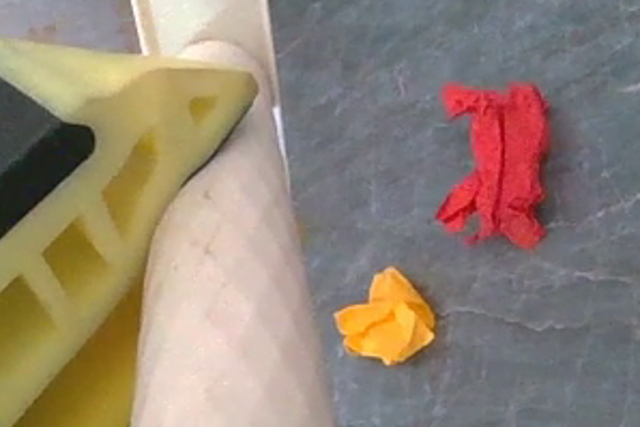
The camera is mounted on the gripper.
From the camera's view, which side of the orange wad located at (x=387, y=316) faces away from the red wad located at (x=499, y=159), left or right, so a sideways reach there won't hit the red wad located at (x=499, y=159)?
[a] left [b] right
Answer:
a
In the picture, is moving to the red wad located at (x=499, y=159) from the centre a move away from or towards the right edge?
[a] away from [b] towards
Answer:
b
